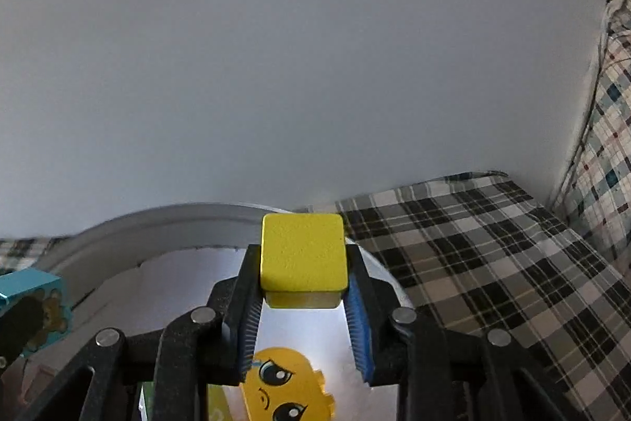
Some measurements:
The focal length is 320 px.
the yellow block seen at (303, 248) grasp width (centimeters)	3
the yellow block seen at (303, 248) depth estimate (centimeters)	10
